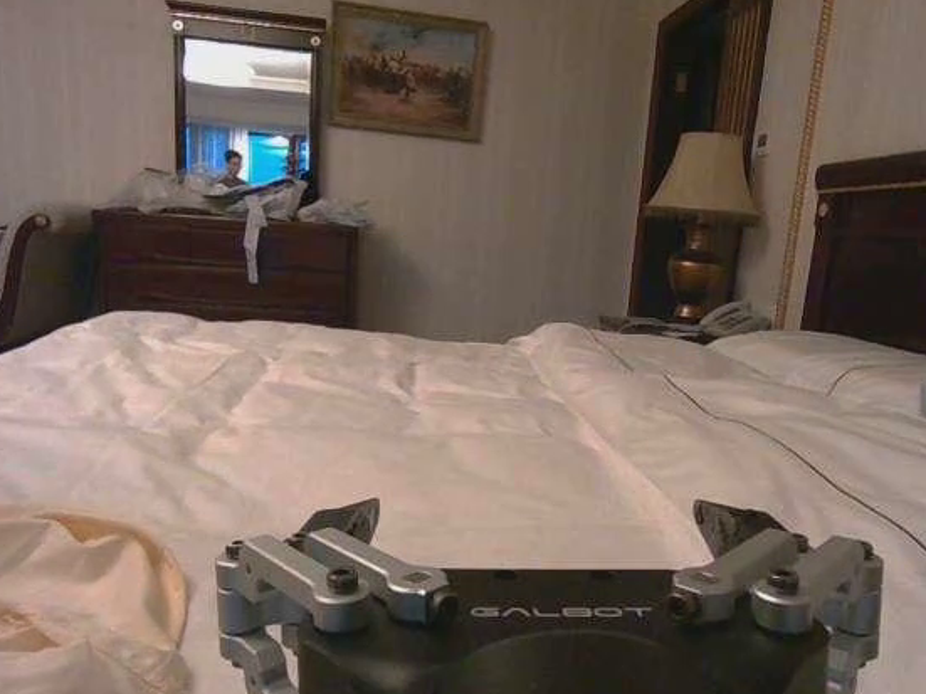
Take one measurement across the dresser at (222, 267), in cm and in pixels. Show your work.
True span ≈ 114.9 cm
Opposite edges: (100, 260), (355, 276)
Apparent span = √((355 - 100)² + (276 - 260)²) = 256 px
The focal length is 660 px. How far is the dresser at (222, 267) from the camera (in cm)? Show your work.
Distance = focal length × true span / apparent span = 660 × 114.9 / 256 = 296.2 cm
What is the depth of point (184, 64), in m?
3.295
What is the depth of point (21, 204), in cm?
333.3
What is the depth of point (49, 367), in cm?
115.9
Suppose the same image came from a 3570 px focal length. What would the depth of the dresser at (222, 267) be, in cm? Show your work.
Distance = focal length × true span / apparent span = 3570 × 114.9 / 256 = 1602.3 cm
